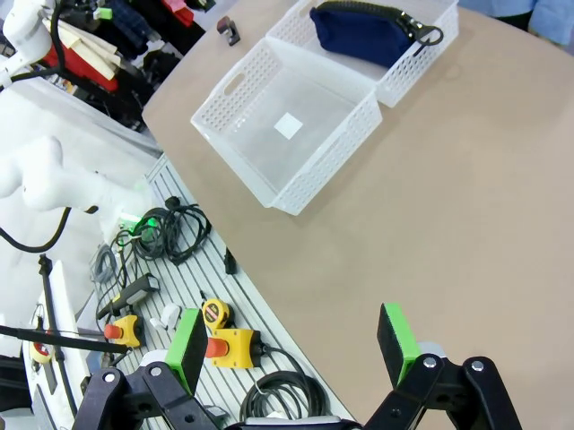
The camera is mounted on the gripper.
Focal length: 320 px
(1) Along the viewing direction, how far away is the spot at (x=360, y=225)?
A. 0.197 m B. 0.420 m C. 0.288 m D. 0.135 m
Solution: B.
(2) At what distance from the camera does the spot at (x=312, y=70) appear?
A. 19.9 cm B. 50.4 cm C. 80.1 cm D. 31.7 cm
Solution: B.
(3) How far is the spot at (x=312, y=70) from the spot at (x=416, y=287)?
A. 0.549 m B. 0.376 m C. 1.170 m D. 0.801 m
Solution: B.
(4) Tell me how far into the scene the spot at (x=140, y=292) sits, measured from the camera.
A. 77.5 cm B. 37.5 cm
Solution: A.
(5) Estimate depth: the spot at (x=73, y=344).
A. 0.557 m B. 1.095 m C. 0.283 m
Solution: A.
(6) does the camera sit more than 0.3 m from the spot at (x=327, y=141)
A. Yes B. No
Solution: A.
